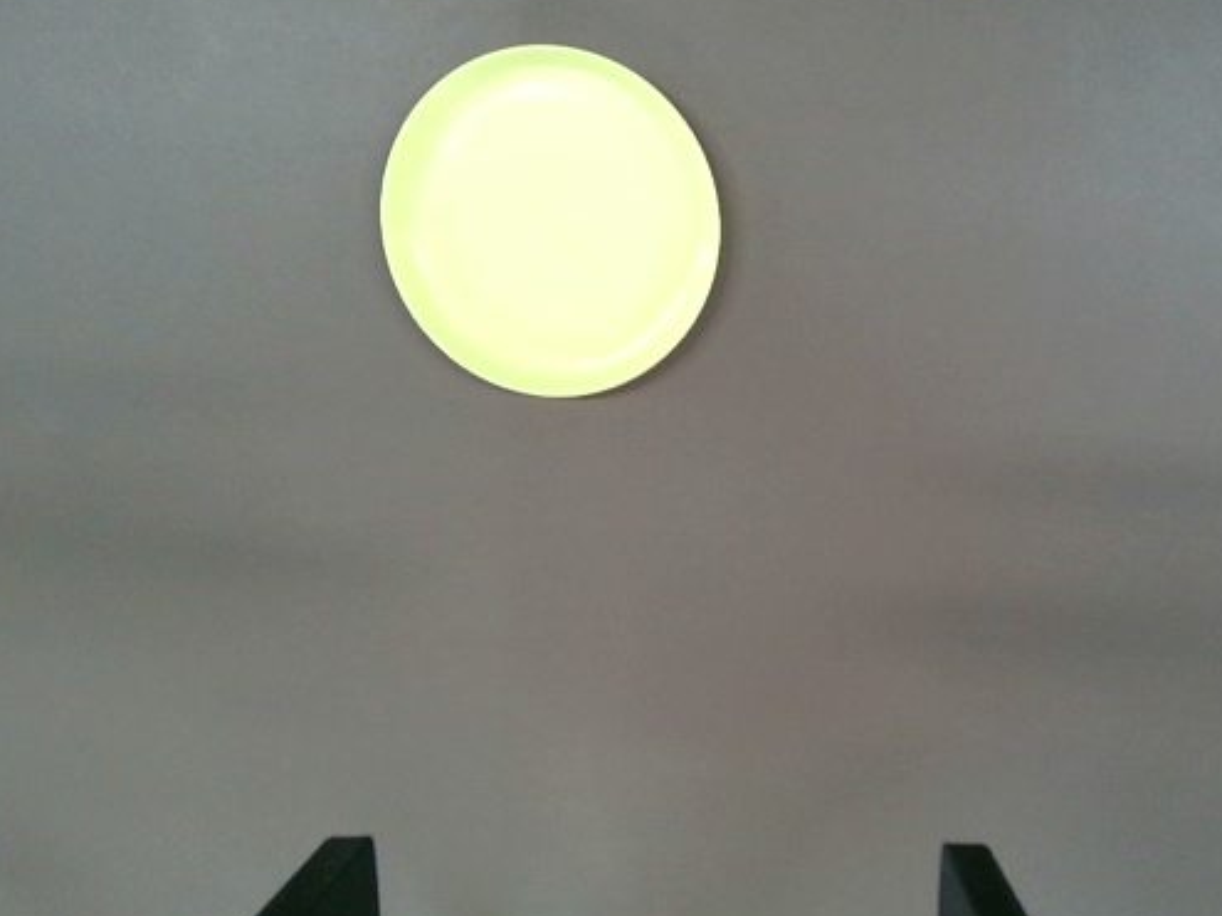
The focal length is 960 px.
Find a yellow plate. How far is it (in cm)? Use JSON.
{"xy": [546, 193], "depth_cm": 53.2}
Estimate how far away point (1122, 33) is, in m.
0.510
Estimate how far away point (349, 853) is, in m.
0.144
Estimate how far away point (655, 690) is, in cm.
62.9
